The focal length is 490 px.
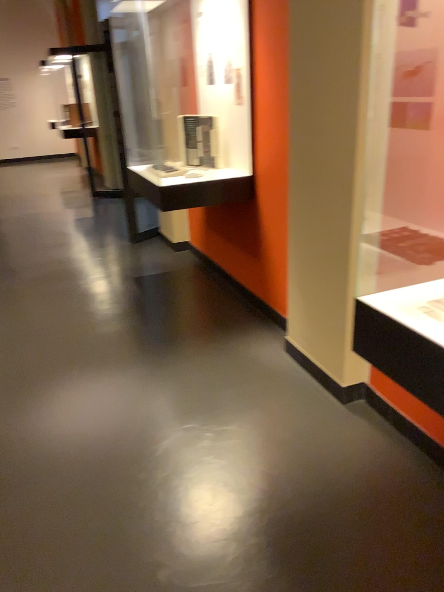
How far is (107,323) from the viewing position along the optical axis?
10.7 feet

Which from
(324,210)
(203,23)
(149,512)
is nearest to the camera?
(149,512)

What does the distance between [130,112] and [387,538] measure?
414 cm

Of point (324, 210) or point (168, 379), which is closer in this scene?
point (324, 210)

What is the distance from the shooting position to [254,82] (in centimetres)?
273

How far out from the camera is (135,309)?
11.3 ft

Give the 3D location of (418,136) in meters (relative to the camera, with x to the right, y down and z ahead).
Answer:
(0.66, -0.54, 1.65)

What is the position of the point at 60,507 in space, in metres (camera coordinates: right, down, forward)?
(-0.59, 0.77, 1.81)

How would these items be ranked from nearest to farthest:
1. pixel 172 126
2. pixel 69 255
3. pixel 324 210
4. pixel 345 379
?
pixel 324 210, pixel 345 379, pixel 172 126, pixel 69 255

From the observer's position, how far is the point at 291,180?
2231 mm

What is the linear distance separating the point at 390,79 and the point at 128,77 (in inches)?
156

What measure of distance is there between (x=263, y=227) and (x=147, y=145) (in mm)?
2221

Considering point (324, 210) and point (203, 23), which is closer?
point (324, 210)

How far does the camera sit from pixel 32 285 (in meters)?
4.00

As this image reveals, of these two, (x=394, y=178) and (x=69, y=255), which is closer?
(x=394, y=178)

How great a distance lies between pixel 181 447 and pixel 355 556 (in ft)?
2.64

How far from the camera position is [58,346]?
118 inches

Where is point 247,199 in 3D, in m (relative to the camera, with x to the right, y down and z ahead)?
(0.16, -0.61, 3.09)

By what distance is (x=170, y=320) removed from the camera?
3250mm

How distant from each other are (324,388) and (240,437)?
0.53 metres

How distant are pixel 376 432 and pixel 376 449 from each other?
0.35ft

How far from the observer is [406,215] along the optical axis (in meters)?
1.79

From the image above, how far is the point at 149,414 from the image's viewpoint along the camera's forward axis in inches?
91.3
